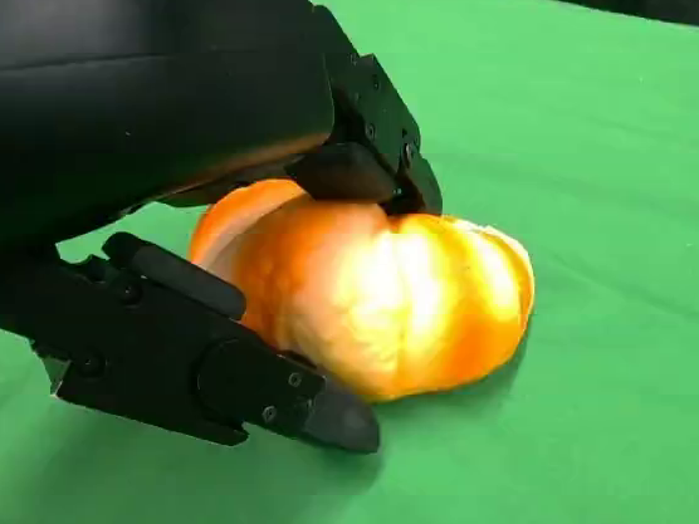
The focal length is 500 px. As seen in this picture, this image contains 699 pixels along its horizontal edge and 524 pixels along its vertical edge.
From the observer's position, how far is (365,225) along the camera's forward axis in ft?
0.449

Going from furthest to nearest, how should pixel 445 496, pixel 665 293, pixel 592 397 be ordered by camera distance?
pixel 665 293, pixel 592 397, pixel 445 496

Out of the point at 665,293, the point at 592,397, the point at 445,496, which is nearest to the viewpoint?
the point at 445,496

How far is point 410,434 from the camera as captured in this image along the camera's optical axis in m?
0.139

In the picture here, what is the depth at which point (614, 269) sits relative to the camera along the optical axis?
18.7 centimetres

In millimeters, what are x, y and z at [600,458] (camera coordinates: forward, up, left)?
(132, -53, -68)

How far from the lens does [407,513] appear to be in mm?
123

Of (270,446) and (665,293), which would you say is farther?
(665,293)

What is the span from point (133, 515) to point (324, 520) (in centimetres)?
5.0

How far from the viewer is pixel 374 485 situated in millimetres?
128

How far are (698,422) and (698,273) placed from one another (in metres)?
0.069

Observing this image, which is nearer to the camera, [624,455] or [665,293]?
[624,455]

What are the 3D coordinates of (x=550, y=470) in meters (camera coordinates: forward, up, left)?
(0.130, -0.056, -0.053)

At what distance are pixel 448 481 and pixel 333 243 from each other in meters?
0.070

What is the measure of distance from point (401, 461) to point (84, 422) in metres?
0.093

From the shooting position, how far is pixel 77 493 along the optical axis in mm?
129

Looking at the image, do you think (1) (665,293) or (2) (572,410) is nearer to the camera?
(2) (572,410)

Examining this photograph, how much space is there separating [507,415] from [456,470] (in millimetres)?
23

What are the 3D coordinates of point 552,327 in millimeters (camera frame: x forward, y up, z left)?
(166, -22, -68)

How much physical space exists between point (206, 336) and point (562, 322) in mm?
127

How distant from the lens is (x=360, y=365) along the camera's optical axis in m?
0.129

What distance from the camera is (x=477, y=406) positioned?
0.475 ft

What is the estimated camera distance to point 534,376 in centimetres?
15.2
